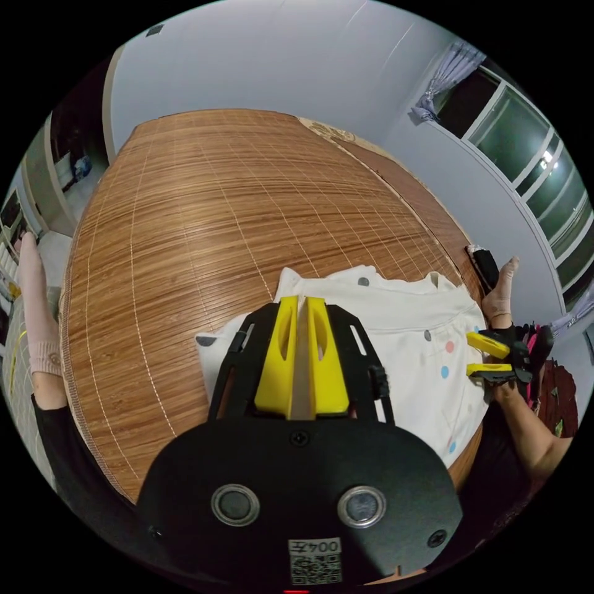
1. ok so the spot at pixel column 439, row 202 and the spot at pixel column 205, row 357, which one is further away from the camera in this shot
The spot at pixel column 439, row 202, by depth.
2. How far away from the viewer does the spot at pixel column 322, row 242 sit?
The depth is 31.0 centimeters.
3. Measure the straight-line distance from the spot at pixel column 419, row 273 to the spot at pixel column 205, row 357.
About 48.9 centimeters, straight-line.
4. How much further from the camera does the spot at pixel column 419, row 273 appear to be than the spot at pixel column 271, row 227?
Approximately 10.8 centimeters.
5. depth from camera for the spot at pixel column 219, row 310
20.2 centimeters from the camera.
6. The spot at pixel column 330, row 174 is how far from the camera?
Around 46.3 centimeters.
